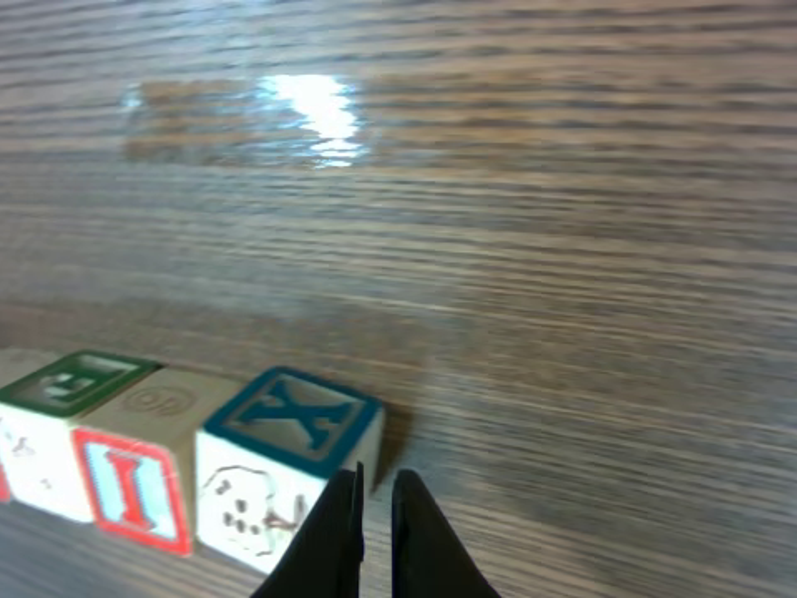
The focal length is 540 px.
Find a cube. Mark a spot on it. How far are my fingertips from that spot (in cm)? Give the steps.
Where the fingertips would meet: pixel (375, 495), depth ≈ 9.5 cm
Cube: pixel (294, 431), depth ≈ 10.9 cm
Ahead = object depth − fingertip depth = 10.9 − 9.5 = 1.4 cm
Right of the fingertips ≈ -1.6 cm
Down from the fingertips ≈ -0.8 cm
Total distance = √(ahead² + right² + down²) = √(1.4² + (-1.6)² + (-0.8)²) = 2.3 cm
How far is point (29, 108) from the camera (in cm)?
13.2
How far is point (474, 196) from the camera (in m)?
0.100
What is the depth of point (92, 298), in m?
0.145
